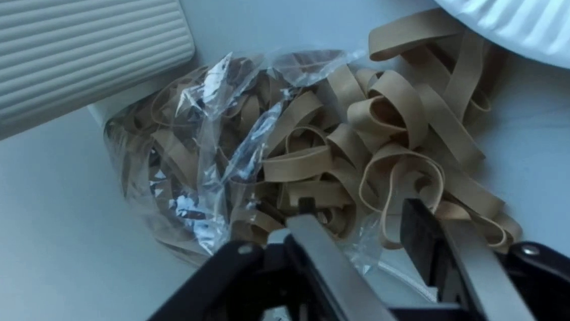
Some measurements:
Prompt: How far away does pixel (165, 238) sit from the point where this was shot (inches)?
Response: Estimated at 10.4 in.

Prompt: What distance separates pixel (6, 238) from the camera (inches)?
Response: Close to 19.9 in.

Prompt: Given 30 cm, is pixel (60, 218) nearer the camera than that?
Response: nope

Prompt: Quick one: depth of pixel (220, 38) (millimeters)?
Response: Maybe 296 mm.

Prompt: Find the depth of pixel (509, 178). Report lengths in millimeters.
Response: 197 mm, roughly.

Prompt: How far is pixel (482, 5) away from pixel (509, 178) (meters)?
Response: About 0.094 m.

